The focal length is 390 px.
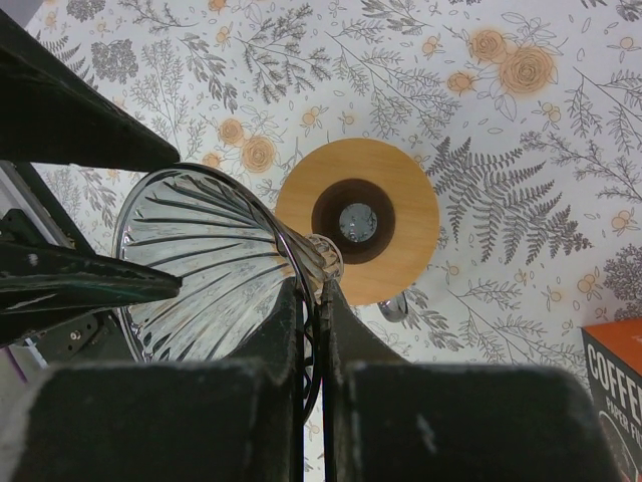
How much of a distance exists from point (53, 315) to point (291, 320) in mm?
87

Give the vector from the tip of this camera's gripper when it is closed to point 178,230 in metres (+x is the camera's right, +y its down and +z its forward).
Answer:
(-0.058, -0.023, 0.018)

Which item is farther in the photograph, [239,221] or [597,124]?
[597,124]

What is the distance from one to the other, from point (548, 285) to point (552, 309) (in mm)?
22

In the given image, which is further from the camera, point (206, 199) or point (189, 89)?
point (189, 89)

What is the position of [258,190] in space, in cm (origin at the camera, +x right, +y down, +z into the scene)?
(-6.5, -5.5, 41.7)

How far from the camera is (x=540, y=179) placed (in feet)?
1.131

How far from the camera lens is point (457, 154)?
363 millimetres

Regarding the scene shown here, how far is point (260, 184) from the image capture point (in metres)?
0.416

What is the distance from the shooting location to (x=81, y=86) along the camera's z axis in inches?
5.11

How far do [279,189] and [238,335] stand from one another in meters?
0.257

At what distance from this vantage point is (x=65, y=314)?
5.20 inches

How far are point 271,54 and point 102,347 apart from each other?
392 mm

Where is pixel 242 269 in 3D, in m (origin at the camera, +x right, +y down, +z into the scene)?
(-0.035, 0.012, 0.178)

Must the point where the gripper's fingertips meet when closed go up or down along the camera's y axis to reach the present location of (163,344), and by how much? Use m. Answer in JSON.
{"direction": "down", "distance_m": 0.028}

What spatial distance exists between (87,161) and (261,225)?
0.239 ft

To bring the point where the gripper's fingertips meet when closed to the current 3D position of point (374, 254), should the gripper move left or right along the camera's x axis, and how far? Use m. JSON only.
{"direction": "right", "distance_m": 0.041}

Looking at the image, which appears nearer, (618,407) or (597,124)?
(618,407)

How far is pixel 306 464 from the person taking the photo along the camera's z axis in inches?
2.94

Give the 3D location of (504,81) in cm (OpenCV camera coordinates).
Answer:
(16.6, -14.4, 35.1)

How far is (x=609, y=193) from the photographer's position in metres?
0.331

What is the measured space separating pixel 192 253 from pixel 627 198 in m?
0.354

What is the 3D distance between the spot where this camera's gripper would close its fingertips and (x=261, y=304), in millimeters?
35

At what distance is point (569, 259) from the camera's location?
0.340 metres

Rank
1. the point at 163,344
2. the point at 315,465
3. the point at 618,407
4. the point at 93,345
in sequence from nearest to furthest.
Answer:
the point at 315,465 < the point at 163,344 < the point at 618,407 < the point at 93,345

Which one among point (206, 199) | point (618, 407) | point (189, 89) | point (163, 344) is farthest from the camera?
point (189, 89)

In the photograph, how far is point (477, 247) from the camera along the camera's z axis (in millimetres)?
360
